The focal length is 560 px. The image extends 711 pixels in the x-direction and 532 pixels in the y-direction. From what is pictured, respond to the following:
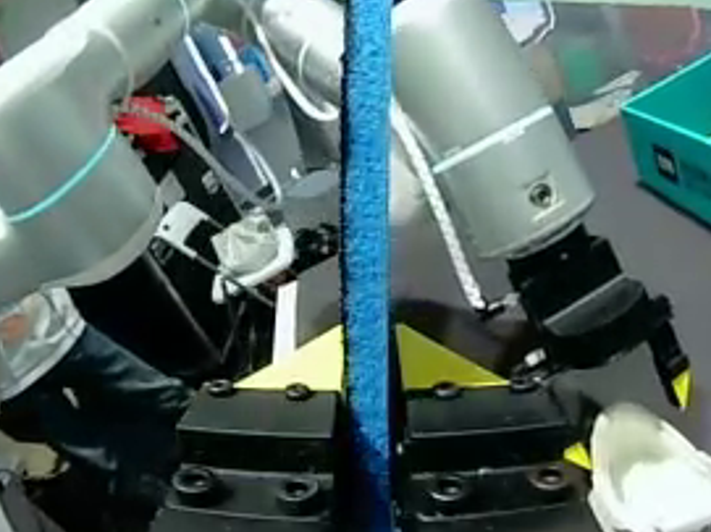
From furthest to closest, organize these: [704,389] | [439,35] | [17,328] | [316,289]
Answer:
[17,328], [316,289], [704,389], [439,35]

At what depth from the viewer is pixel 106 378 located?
1442 mm

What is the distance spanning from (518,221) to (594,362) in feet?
0.351

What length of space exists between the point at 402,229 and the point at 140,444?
1.044 meters

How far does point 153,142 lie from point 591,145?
1.935 meters

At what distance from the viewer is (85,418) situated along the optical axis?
1428 mm

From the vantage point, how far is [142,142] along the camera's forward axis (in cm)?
230.0

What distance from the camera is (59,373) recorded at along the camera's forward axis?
135.3 centimetres

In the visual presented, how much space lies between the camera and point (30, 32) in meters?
4.243

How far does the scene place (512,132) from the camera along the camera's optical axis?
0.339 m

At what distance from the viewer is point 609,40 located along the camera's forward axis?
3766mm

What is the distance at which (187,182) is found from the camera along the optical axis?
8.684 feet

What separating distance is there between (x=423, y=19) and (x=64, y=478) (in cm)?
201.5

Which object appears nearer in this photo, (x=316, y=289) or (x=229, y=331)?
(x=316, y=289)

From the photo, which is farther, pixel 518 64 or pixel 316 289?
pixel 316 289

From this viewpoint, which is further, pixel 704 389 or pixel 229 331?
pixel 229 331

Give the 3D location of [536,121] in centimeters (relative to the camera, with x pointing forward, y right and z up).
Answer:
(34.2, 12.0, 9.1)

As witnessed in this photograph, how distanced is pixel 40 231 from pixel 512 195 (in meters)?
0.346

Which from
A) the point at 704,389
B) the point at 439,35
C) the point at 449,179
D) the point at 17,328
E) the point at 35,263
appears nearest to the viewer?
the point at 439,35

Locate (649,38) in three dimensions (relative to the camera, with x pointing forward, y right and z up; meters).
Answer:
(3.380, 2.159, 1.549)

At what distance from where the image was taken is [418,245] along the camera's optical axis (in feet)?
3.366

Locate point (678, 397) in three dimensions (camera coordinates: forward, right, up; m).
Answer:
(0.399, 0.261, -0.123)

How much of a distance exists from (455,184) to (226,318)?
80.55 inches
